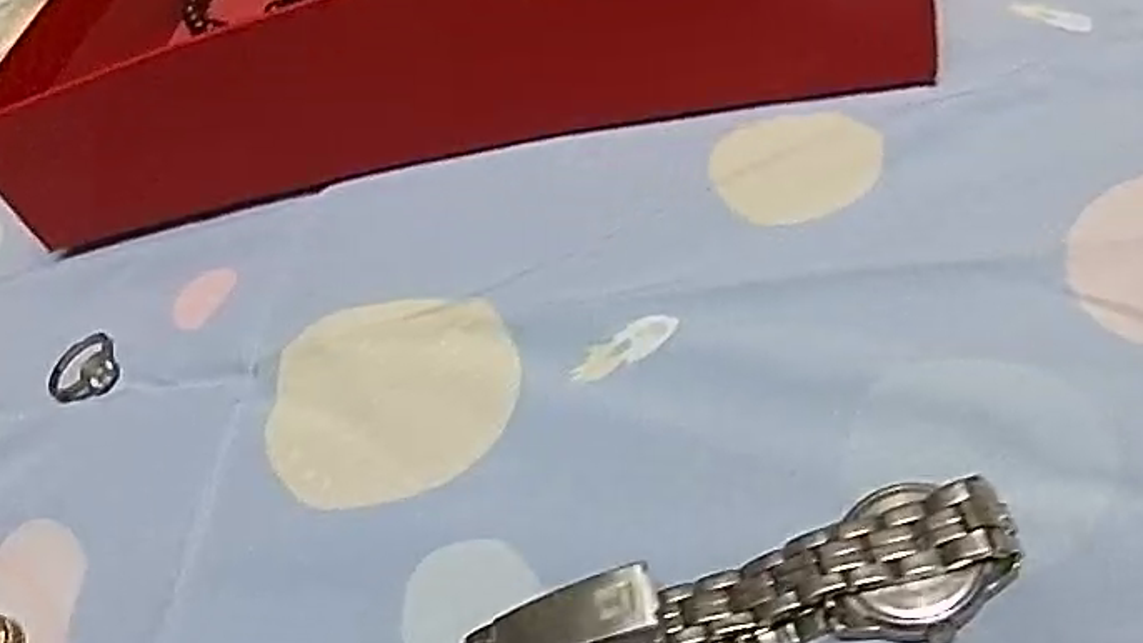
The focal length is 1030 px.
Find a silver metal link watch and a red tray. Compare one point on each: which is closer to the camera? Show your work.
Silver metal link watch: pixel (910, 560), depth ~ 14.0 cm
Red tray: pixel (485, 10), depth ~ 19.2 cm
Depths: 14.0 < 19.2
Closer: silver metal link watch
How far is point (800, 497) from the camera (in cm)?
15.4
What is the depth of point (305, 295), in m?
0.217
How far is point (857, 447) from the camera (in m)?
0.155
